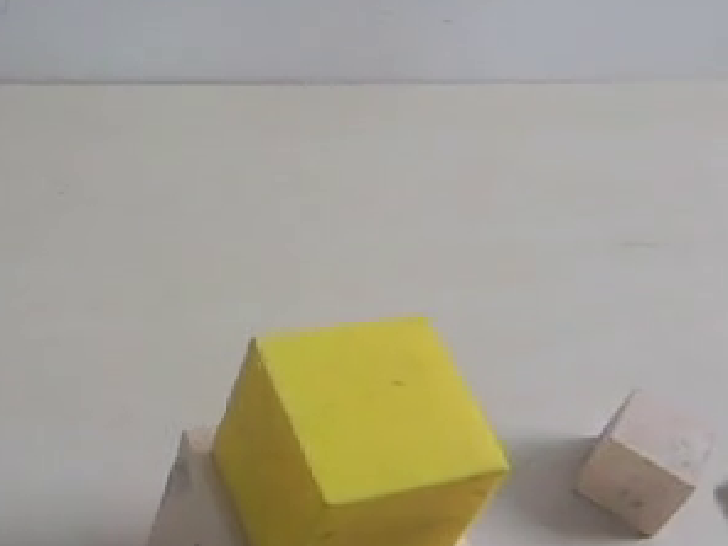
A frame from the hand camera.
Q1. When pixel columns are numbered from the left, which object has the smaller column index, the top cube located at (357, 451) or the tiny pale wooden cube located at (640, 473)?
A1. the top cube

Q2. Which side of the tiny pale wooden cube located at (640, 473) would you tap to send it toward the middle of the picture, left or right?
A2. right

